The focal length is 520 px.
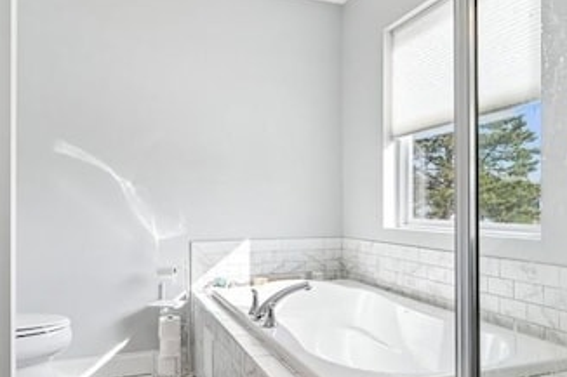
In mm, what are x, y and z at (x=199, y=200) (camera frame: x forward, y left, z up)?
(3363, 527, -86)

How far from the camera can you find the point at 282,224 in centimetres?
354

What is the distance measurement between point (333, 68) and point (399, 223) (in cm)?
126

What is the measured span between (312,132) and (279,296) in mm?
1614

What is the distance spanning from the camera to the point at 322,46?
3.70 m

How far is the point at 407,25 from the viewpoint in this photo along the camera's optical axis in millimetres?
3058

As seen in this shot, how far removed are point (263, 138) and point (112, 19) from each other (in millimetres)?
1142

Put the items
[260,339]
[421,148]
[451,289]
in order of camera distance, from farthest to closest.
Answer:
[421,148] → [451,289] → [260,339]

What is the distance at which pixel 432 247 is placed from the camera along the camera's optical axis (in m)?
2.67

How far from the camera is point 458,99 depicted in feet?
4.00

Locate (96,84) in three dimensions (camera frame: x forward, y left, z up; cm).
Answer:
(321, 109, 61)

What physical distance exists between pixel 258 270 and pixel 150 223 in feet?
2.44

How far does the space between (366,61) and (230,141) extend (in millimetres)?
1024

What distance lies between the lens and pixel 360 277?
3365 mm

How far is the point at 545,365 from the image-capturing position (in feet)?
4.03

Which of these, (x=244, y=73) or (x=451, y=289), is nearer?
(x=451, y=289)

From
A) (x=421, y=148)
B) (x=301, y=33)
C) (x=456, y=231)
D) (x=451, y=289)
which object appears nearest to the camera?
(x=456, y=231)

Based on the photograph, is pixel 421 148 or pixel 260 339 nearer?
pixel 260 339

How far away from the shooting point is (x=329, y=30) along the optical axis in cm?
372

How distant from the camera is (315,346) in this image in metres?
2.61

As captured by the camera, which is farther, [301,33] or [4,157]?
[301,33]

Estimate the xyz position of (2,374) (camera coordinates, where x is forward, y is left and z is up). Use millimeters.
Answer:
(1981, 1045, -701)

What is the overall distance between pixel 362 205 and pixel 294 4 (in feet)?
4.78
